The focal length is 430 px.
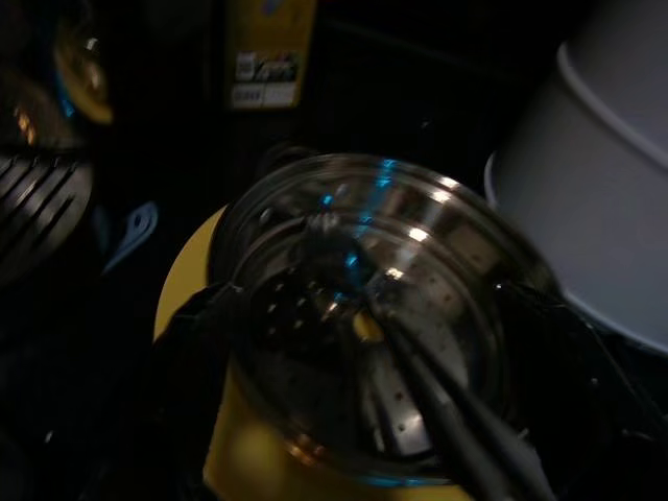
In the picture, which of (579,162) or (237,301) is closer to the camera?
(237,301)

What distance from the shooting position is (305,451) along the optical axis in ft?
0.503

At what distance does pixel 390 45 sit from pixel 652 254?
293mm

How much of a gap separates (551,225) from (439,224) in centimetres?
9.1

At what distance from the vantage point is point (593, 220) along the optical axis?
25.9 cm

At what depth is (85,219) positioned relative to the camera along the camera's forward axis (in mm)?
215

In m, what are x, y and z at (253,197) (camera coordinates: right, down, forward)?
(-0.041, -0.024, 0.209)

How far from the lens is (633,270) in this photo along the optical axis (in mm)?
253

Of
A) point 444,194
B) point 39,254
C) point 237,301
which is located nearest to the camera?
point 237,301

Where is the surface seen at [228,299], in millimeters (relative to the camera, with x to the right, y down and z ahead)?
(-26, 13, 101)

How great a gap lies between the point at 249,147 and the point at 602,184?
238mm

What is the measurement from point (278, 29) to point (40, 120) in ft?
0.561

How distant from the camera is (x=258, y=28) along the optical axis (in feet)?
1.002

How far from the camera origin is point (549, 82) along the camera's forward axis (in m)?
0.289

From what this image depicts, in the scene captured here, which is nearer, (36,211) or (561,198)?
(36,211)

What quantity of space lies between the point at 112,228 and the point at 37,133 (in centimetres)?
6.2

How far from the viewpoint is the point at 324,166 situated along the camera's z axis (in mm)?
231

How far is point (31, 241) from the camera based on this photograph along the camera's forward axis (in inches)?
7.76

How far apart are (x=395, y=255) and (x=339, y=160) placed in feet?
0.198

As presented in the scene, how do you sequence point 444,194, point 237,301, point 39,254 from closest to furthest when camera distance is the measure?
1. point 237,301
2. point 39,254
3. point 444,194

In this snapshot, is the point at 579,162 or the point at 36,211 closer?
the point at 36,211

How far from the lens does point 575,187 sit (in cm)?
26.3

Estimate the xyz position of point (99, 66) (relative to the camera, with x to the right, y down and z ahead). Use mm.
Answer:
(-119, -91, 214)
